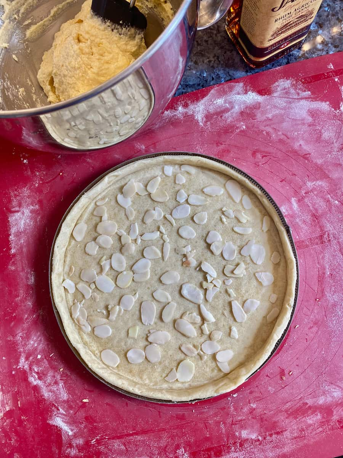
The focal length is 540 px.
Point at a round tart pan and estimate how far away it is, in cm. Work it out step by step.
Pixel: (149, 157)
Endpoints: (74, 353), (263, 188)
Apparent span = √((263 − 74)² + (353 − 188)²) = 251 px
Physical span ≈ 24.3 cm
Distance from the camera = focal length × physical span / apparent span = 540 × 24.3 / 251 = 52.3 cm
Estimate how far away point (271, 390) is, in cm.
53.1
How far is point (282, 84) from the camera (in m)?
0.556
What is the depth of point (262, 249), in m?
0.528
